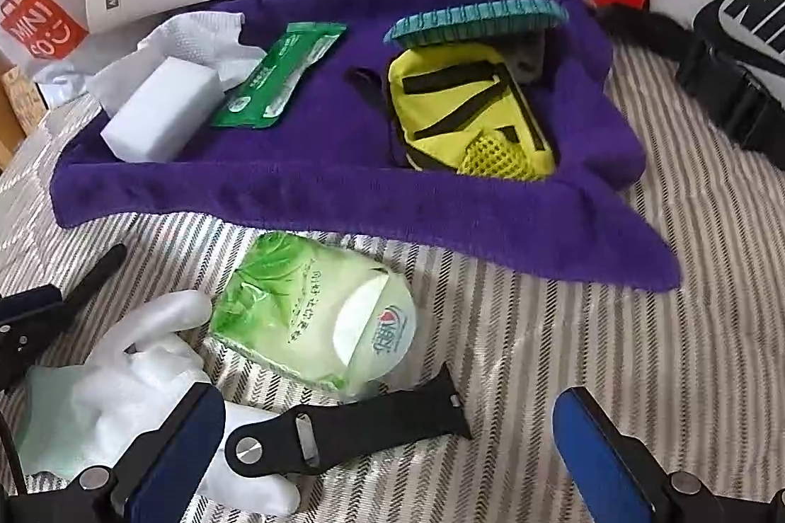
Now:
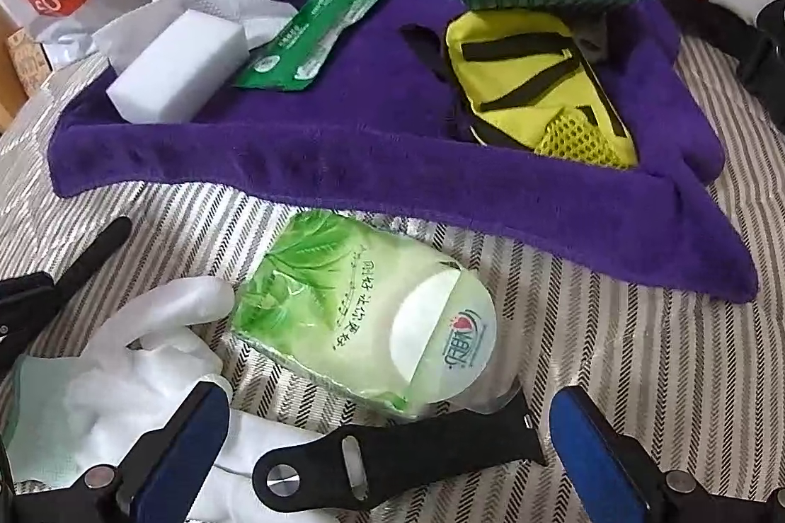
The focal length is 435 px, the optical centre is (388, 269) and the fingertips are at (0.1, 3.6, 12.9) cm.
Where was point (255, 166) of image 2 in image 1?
[229, 197]
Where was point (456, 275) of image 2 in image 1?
[385, 279]
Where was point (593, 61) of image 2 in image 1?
[525, 82]
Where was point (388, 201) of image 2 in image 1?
[339, 221]
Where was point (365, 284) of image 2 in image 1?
[313, 290]
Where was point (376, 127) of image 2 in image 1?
[330, 158]
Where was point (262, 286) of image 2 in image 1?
[233, 296]
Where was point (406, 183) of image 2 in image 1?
[351, 206]
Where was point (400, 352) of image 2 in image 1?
[340, 343]
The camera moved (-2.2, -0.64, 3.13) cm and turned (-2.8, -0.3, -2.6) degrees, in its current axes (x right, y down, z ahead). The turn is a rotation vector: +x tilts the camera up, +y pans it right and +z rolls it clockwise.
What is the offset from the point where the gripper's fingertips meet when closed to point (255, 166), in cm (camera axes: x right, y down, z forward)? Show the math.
In image 1: (229, 197)
Lens distortion: too large to triangulate
Depth by eye ≈ 18.0 cm
Right of the camera ≈ -5.8 cm
Down from the camera ≈ -4.5 cm
From the fingertips = (right, down, depth) - fingertips = (-5.8, -4.5, 18.0) - (0.1, 3.6, 12.9) = (-5.9, -8.1, 5.1) cm
Is that point where the fingertips would close? no
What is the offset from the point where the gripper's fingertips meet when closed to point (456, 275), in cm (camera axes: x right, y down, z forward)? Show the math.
In image 1: (385, 279)
Lens distortion: small
Without the rotation = (385, 279) rotated by (2.8, 0.3, 2.6) degrees = (387, 258)
Disparity in x = 387 - 456 = -69 px
Pixels from centre = 387 - 388 = -1 px
Depth = (focal length · move right - pixels from centre · move ahead) / disparity = (435 · (-2.2) - (-1) · 3.13) / (-69) = (-957 - (-3.13)) / (-69) = -953.87 / (-69) = 13.8 cm
Right of the camera = (x - centre x) · depth / focal length = (456 - 388) · 13.8 / 435 = 2.2 cm
Down from the camera = (y - centre y) · depth / focal length = (275 - 269) · 13.8 / 435 = 0.2 cm
From the fingertips = (right, down, depth) - fingertips = (2.2, 0.2, 13.8) - (0.1, 3.6, 12.9) = (2.1, -3.4, 0.9) cm
Is that point where the fingertips would close? no
